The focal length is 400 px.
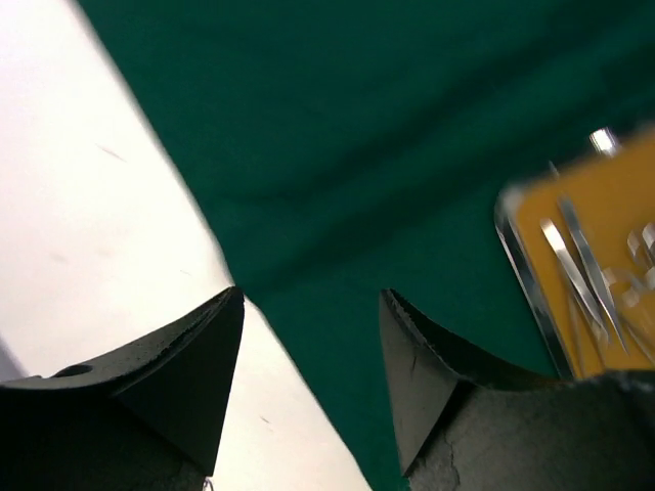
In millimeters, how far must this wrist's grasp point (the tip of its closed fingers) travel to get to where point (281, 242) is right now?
196

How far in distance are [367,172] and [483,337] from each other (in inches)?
7.08

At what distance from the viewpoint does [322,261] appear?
1.121 ft

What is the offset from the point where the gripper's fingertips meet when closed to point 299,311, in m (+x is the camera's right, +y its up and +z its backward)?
(-0.018, -0.037, -0.210)

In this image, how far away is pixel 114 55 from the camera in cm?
31.3

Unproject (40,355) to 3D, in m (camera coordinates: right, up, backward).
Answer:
(-0.272, -0.100, -0.379)

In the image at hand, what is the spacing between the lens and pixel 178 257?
0.352 m

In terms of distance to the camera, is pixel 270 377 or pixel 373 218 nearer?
pixel 373 218

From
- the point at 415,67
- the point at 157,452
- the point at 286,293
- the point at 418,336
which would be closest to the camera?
the point at 157,452

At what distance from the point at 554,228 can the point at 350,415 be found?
0.811ft

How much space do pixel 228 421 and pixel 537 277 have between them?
31.5 cm

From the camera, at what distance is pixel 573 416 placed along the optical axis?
0.038 metres

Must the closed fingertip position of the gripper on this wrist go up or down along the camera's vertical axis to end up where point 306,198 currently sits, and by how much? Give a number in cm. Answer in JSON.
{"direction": "up", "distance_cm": 5.9}

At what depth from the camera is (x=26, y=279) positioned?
14.23 inches

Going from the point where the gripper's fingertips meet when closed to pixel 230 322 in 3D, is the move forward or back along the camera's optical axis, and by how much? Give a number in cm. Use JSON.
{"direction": "back", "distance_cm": 1.9}

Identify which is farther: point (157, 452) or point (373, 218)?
point (373, 218)

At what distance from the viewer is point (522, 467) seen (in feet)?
0.159

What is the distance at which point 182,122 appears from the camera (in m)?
0.323

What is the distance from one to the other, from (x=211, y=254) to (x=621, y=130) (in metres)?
0.347

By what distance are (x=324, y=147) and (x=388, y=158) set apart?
0.051 metres

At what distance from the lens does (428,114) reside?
1.026 feet

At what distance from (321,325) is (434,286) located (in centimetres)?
10.5

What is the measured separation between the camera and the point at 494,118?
311 mm

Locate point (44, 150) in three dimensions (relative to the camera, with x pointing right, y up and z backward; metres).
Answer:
(-0.235, 0.083, -0.333)

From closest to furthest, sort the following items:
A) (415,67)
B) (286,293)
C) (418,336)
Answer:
(418,336) < (415,67) < (286,293)

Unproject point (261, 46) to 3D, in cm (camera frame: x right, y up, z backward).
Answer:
(-4.9, 15.7, -30.7)
